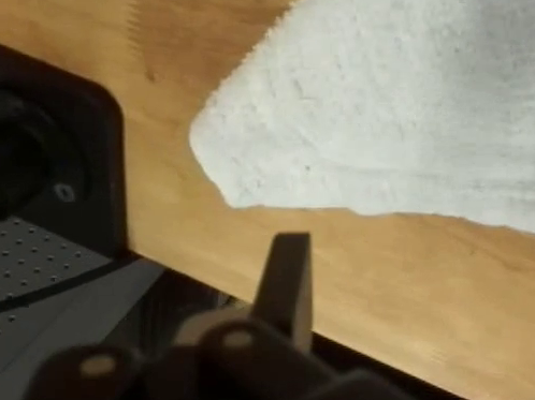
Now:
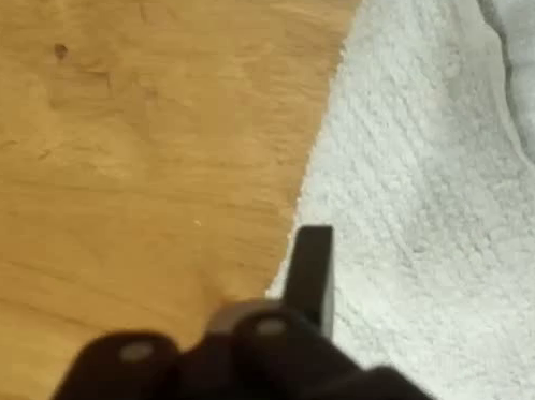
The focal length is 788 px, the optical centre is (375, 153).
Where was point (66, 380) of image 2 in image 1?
on the gripper
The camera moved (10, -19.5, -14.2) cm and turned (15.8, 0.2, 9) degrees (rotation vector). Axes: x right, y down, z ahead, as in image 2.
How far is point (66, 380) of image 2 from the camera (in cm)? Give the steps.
Match in image 1: it moves with the camera, so can't triangulate
Depth ≈ 10.5 cm
